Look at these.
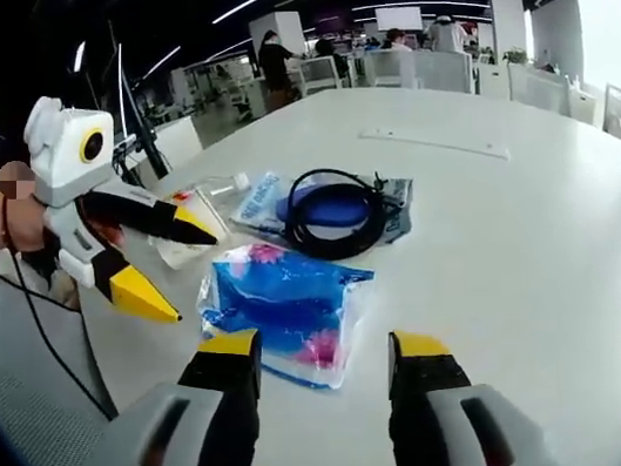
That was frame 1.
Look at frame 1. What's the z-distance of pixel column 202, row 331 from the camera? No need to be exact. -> 0.20 meters
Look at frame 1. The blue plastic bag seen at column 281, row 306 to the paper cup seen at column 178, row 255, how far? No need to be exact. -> 0.15 meters
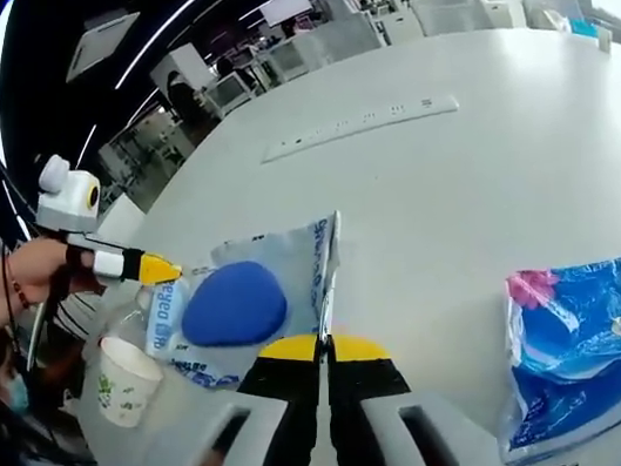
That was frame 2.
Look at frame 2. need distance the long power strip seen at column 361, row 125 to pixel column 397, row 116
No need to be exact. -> 0.05 meters
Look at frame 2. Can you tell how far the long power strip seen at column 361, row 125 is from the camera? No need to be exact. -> 0.31 meters
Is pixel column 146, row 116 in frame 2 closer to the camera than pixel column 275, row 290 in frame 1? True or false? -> False
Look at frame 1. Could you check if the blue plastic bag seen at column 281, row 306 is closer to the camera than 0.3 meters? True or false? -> True
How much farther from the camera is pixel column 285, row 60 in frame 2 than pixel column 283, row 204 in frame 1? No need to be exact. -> 1.64 meters
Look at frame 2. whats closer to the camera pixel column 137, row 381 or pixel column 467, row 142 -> Pixel column 137, row 381
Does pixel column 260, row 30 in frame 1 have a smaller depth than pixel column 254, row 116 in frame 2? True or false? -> False
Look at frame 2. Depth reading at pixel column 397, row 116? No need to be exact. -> 0.29 meters
